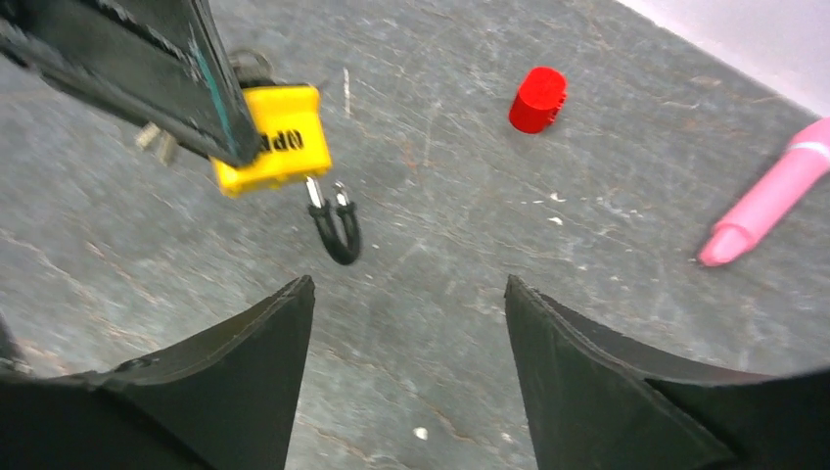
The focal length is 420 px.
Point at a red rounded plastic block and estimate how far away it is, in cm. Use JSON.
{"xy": [540, 97], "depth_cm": 38.8}
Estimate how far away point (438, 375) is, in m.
0.283
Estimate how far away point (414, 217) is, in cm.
34.4
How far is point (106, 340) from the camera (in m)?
0.272
